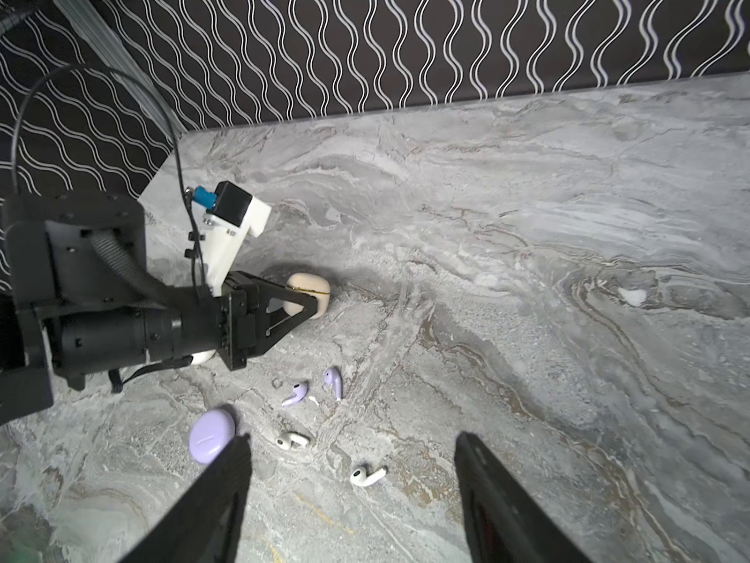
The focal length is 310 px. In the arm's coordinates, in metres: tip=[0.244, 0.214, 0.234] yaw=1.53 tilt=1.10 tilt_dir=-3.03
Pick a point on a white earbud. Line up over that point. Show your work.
White earbud: pixel (361, 477)
Going straight down, the gripper lands at: (427, 487)
Error right in the picture ≈ -0.057 m
Error up in the picture ≈ 0.009 m
Picture right, in the arm's axes = (cos(yaw), sin(yaw)) = (cos(1.53), sin(1.53)) = (0.041, 0.999)
Picture up, in the arm's axes = (-sin(yaw), cos(yaw)) = (-0.999, 0.041)
Move = error right × picture right + error up × picture up = -0.057 × (0.041, 0.999) + 0.009 × (-0.999, 0.041) = (-0.011, -0.057) m
Target = tip + move = (0.244, 0.214) + (-0.011, -0.057) = (0.233, 0.157) m
Distance to move = √((-0.011)² + (-0.057)²) = 0.058 m
Lined up to begin with (within 0.02 m)? 0.058 ≥ 0.02, so no
